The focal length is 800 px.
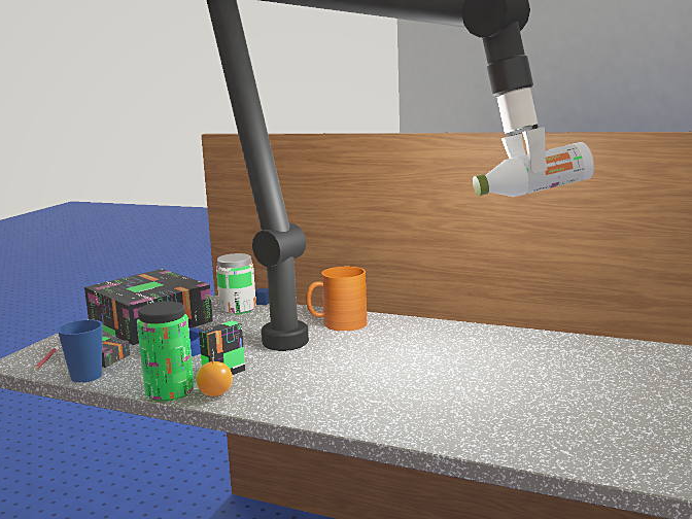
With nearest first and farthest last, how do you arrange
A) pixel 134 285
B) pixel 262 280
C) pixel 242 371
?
pixel 242 371 < pixel 134 285 < pixel 262 280

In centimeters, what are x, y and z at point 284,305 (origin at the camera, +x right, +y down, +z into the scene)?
(-11.7, 8.7, 151.6)

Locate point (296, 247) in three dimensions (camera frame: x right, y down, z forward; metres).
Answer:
(-0.094, -0.022, 1.500)

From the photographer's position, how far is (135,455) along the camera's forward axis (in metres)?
2.653

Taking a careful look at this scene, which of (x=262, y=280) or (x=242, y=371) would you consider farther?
(x=262, y=280)

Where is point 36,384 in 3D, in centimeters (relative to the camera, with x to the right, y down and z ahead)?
(-56.1, 22.7, 142.1)

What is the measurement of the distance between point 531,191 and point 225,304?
31.69 inches

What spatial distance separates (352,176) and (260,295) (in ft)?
1.305

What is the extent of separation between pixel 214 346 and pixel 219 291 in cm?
38.2

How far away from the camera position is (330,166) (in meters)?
1.998

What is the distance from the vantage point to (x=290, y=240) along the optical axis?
4.883 feet

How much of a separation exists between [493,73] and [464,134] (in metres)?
0.685

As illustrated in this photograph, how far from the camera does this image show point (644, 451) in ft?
3.645

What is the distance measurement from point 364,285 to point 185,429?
4.795 ft

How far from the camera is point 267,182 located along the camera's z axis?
1.473 m

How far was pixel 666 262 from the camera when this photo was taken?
173.4cm

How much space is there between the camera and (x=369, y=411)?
125.7 cm

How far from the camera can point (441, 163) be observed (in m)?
1.880

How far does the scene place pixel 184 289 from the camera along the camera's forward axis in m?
1.651

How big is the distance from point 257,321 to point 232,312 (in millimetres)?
79

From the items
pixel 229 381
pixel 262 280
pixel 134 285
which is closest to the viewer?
pixel 229 381

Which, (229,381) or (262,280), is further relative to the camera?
(262,280)
